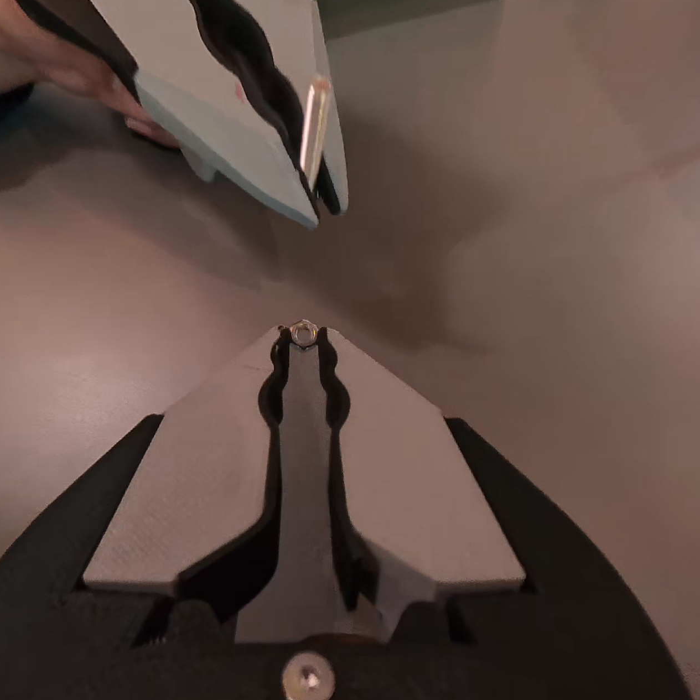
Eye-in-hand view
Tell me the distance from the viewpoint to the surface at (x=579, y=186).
Estimated at 23.5 cm.

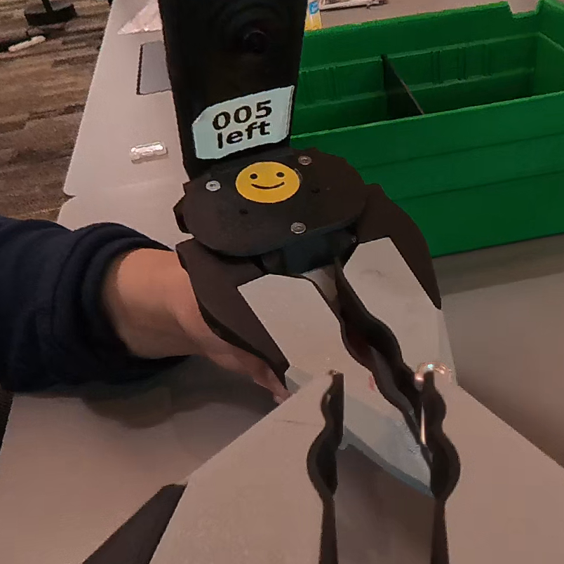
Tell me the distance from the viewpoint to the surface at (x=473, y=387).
Estimated at 30.1 cm.

